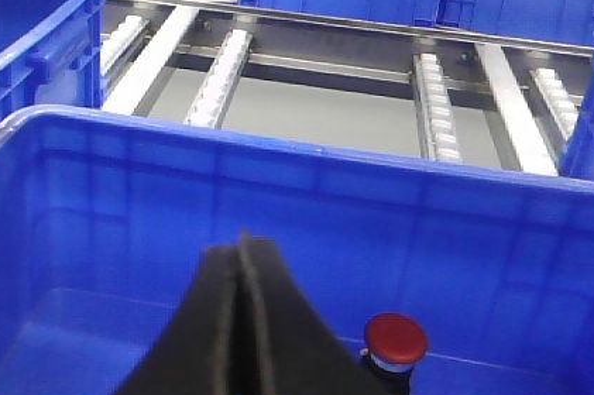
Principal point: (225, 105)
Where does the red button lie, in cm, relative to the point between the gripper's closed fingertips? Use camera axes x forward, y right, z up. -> [31.8, 10.2, -11.4]
